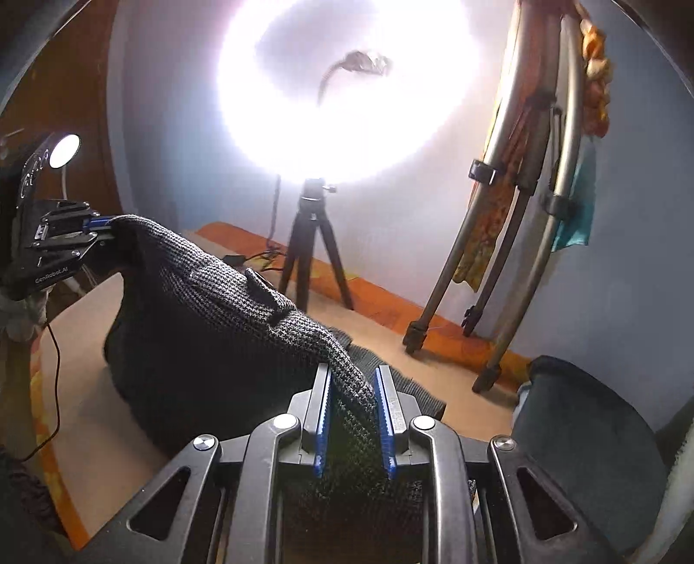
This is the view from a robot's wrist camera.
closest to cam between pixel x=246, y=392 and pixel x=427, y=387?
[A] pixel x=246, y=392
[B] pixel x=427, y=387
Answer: A
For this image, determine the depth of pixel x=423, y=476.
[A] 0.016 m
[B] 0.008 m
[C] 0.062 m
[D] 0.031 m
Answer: C
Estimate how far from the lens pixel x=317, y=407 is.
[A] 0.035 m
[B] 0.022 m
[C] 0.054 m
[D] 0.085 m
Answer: D
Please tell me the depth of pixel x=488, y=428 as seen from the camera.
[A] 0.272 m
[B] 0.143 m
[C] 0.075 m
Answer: A
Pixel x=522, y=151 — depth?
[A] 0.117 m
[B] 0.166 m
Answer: B
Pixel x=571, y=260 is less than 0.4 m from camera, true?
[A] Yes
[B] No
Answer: A
